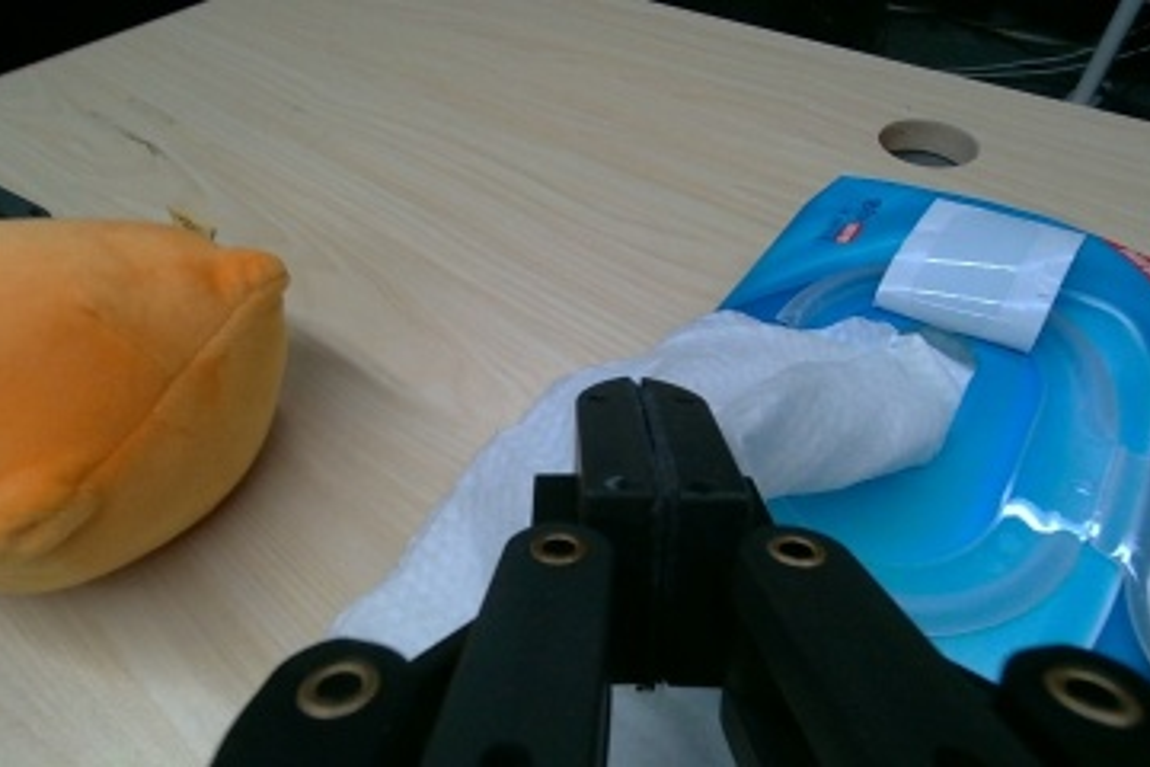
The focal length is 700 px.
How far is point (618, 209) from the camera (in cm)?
33.8
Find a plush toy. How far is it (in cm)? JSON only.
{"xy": [87, 337], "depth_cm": 17.5}
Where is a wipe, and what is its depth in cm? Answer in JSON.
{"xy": [835, 397], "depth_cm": 14.5}
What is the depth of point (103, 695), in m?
0.20
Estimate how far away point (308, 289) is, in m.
0.31
